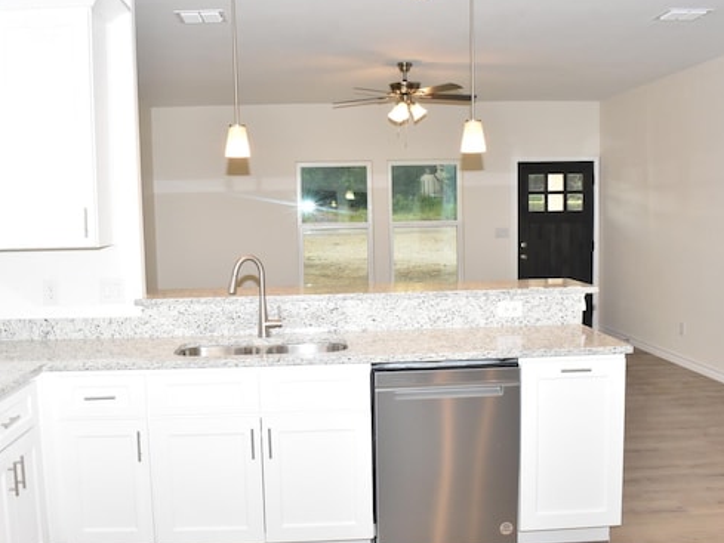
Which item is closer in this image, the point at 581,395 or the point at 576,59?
the point at 581,395

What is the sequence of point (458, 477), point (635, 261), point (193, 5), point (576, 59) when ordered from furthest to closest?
point (635, 261), point (576, 59), point (193, 5), point (458, 477)

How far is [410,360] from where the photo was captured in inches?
113

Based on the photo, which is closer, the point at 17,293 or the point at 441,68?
the point at 17,293

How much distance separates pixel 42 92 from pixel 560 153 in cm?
612

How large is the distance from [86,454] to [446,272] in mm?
5535

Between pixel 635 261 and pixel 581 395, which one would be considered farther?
pixel 635 261

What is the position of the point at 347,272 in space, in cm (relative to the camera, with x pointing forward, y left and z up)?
(785, 16, -2)

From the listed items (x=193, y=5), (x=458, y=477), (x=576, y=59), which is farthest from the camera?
(x=576, y=59)

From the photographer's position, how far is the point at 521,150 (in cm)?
795

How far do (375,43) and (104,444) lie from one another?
3.28 metres

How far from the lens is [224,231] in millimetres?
7640

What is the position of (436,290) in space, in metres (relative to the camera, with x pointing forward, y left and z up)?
(3.51, -0.35, -0.09)

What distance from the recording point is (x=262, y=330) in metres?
3.27

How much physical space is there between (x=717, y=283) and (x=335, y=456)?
4.20m

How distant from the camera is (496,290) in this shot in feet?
11.5

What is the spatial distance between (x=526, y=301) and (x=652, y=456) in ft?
4.72

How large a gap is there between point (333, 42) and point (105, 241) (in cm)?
236

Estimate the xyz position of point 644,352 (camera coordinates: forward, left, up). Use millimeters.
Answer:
(7012, -2637, -762)

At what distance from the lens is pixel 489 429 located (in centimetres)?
291

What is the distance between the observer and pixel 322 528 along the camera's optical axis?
2935mm

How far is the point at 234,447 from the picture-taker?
286 centimetres

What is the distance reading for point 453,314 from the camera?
3.49 meters
